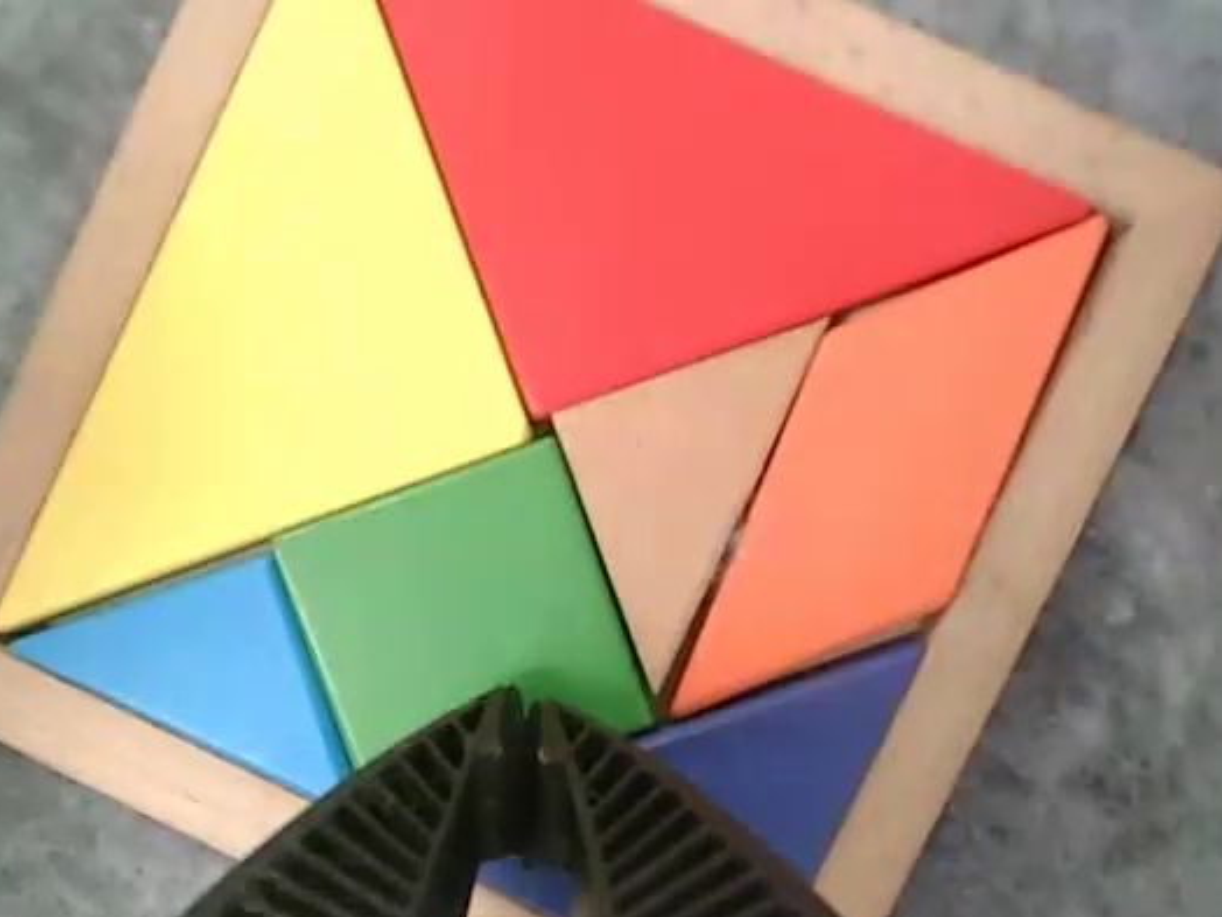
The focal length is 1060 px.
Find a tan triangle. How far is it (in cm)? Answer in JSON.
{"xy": [663, 505], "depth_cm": 12.5}
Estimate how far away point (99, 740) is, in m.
0.130
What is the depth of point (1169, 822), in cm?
13.0
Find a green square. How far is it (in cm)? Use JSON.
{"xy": [467, 586], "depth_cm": 12.7}
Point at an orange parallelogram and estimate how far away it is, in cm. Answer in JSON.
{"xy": [885, 467], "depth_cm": 12.3}
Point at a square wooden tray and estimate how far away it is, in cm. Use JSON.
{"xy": [1143, 351], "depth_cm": 12.2}
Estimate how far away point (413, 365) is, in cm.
12.7
